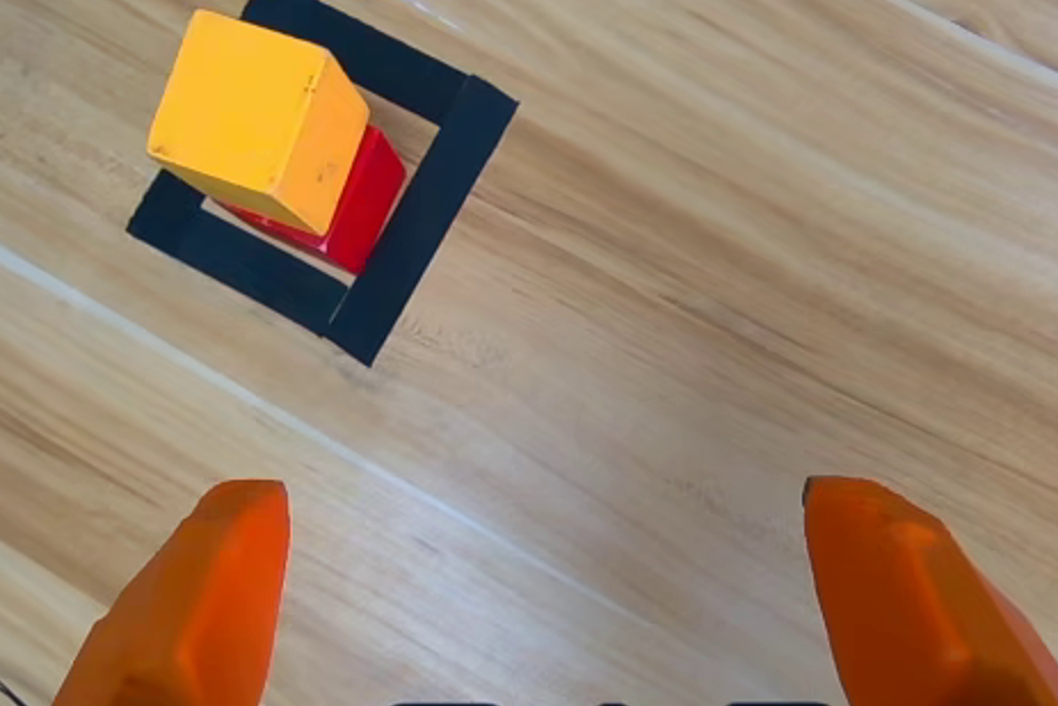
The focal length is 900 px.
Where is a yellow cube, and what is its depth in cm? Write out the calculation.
Pixel: (261, 122)
Edges: (168, 86), (355, 154)
Span in pixels = √((355 − 168)² + (154 − 86)²) = 199 px
Real span ≈ 5.1 cm
Depth = focal length × real span / span in pixels = 900 × 5.1 / 199 = 23.1 cm
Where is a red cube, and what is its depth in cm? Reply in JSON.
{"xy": [378, 177], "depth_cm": 28.0}
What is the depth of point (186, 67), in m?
0.230
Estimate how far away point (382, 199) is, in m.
0.293
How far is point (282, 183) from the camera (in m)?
0.227
